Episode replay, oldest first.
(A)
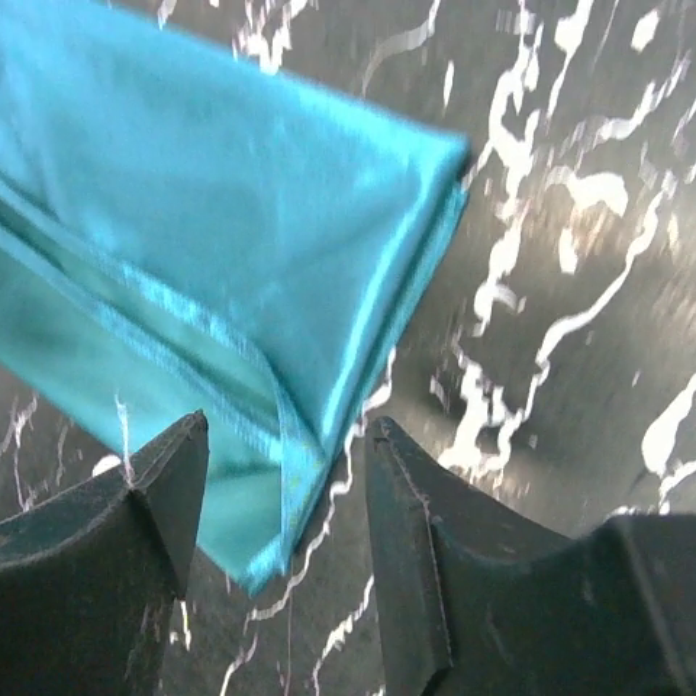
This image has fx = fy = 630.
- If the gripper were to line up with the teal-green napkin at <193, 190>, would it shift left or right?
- Easy: left.
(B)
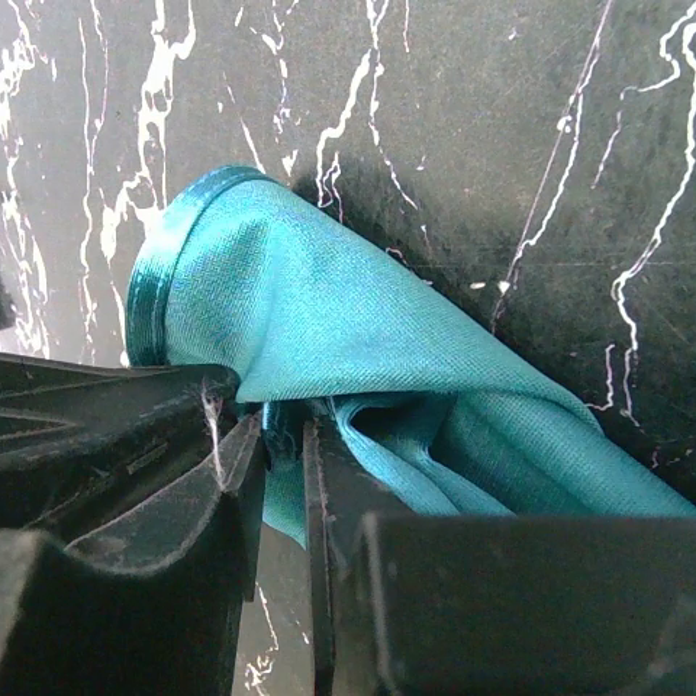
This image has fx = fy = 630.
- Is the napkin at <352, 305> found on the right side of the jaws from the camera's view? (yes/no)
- yes
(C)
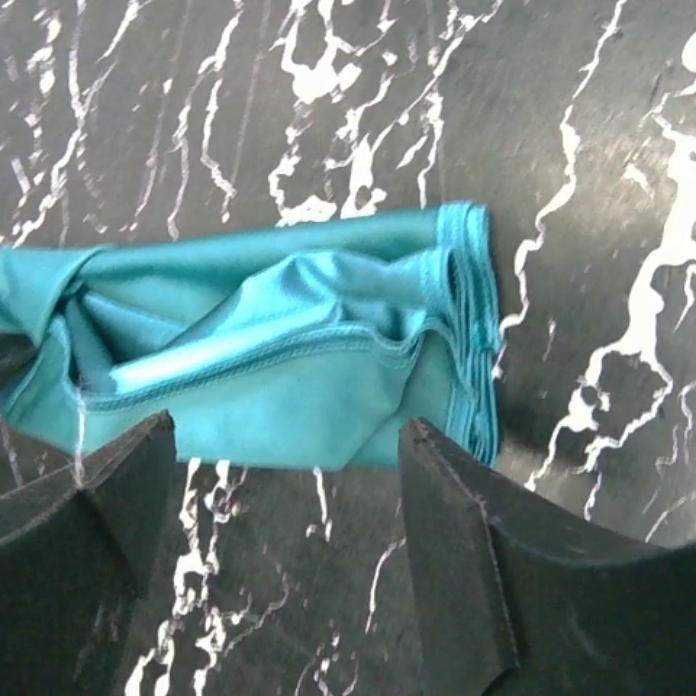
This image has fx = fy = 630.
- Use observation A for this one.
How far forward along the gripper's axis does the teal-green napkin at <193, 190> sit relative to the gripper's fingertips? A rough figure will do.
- 0.13 metres from the fingertips.
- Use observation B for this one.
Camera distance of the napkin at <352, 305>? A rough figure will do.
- The napkin at <352, 305> sits about 0.12 metres away.
